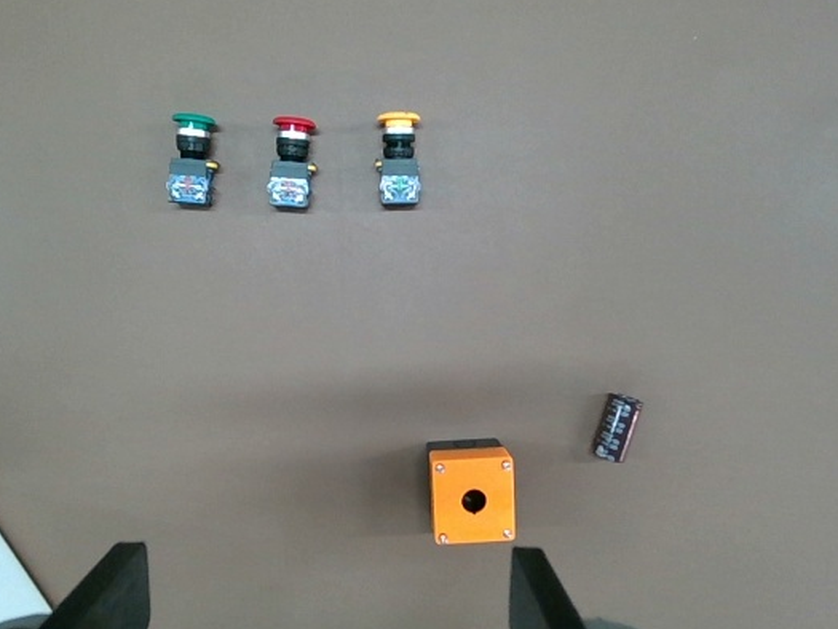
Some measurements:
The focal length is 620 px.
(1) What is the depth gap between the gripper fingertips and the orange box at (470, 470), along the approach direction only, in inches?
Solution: The orange box at (470, 470): 15 inches.
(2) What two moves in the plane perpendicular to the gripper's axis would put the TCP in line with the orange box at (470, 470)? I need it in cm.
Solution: Shift 10 centimeters right and 10 centimeters down.
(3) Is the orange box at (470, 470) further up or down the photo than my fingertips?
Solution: The orange box at (470, 470) is further up in the photo.
